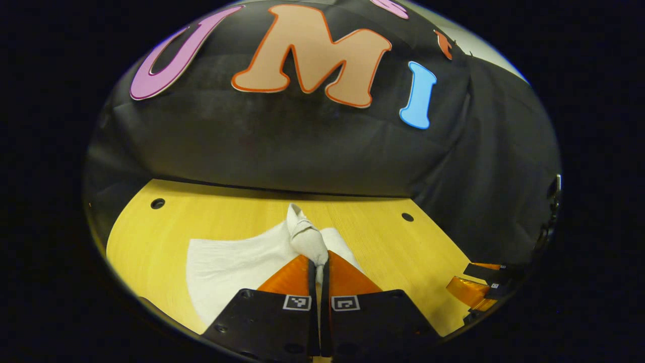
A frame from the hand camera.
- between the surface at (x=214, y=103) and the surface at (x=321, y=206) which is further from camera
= surface at (x=321, y=206)
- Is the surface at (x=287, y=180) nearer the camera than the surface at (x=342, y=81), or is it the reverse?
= surface at (x=342, y=81)
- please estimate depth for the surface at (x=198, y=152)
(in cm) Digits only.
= 29.6
